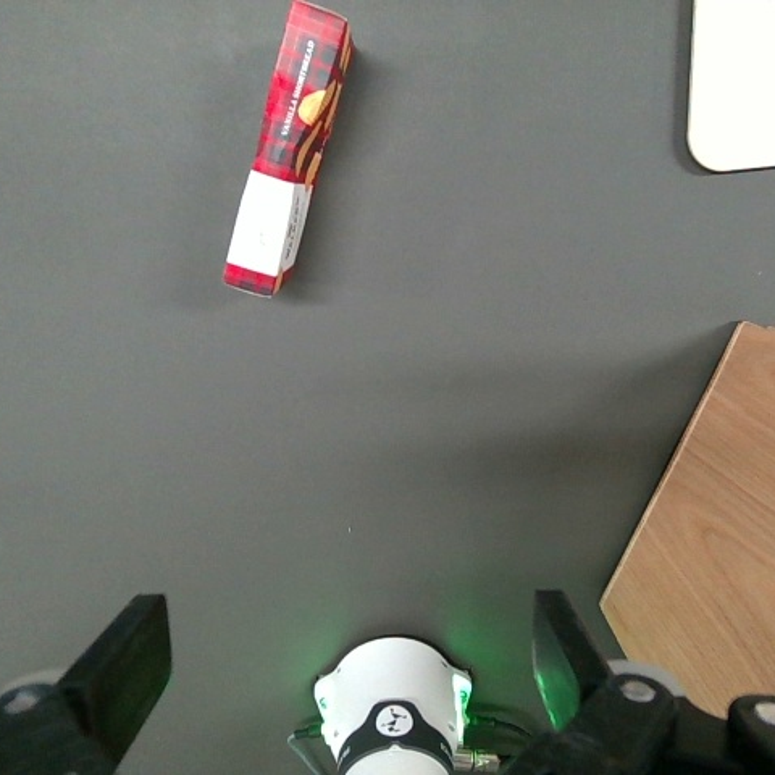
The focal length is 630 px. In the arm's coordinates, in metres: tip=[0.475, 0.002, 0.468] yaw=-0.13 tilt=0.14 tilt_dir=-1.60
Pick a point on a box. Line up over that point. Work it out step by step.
Box: pixel (315, 52)
Spot straight below the gripper: (370, 305)
Gap right in the picture ≈ -0.034 m
Gap up in the picture ≈ 0.200 m
Picture right, in the arm's axes = (cos(yaw), sin(yaw)) = (cos(-0.13), sin(-0.13)) = (0.992, -0.130)
Picture up, in the arm's axes = (-sin(yaw), cos(yaw)) = (0.130, 0.992)
Move = gap right * picture right + gap up * picture up = -0.034 * (0.992, -0.130) + 0.200 * (0.130, 0.992) = (-0.008, 0.203) m
Target = tip + move = (0.475, 0.002) + (-0.008, 0.203) = (0.467, 0.205) m
Distance to move = sqrt((-0.008)^2 + 0.203^2) = 0.203 m
Already lined up (within 0.02 m)? 0.203 >= 0.02, so no
